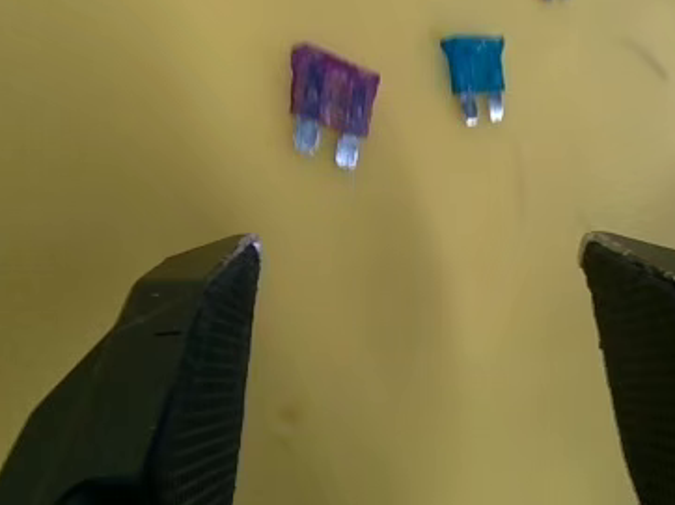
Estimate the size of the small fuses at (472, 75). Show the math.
Real size ≈ 2.1 cm
Edges: (472, 36), (472, 125)
Apparent size = 125 - 36 = 89 px
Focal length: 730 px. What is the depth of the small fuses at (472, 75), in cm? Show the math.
Distance = focal length * real size / apparent size = 730 * 2.1 / 89 = 17.2 cm
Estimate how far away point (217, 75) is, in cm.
12.1
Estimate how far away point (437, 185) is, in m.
0.15
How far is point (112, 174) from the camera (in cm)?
10.7
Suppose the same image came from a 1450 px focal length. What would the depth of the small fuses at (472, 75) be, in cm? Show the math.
Distance = focal length * real size / apparent size = 1450 * 2.1 / 89 = 34.2 cm
